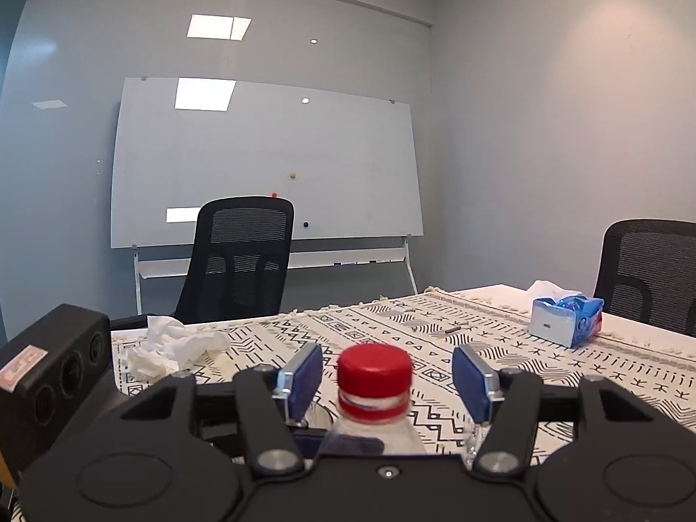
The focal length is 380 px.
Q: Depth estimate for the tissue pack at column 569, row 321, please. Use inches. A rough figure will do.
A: Depth: 25 in.
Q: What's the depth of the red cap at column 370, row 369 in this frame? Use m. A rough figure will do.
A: About 0.15 m from the camera.
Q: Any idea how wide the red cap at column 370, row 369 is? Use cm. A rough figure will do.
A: I'd put it at 3 cm.
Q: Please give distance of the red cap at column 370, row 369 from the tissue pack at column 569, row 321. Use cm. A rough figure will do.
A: It comes to 60 cm.
